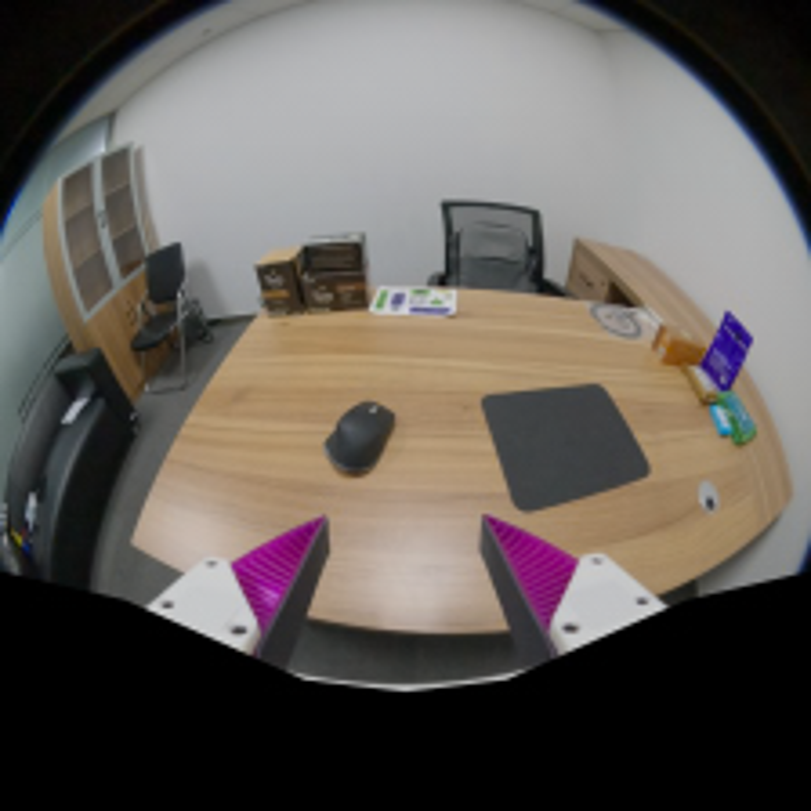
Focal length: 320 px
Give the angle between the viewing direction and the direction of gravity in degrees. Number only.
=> 43
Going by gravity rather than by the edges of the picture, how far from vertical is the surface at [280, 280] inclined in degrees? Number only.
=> 1
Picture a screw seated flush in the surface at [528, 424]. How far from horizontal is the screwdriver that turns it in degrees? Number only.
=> 88
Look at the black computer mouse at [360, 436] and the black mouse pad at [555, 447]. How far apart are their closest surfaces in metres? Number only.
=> 0.140
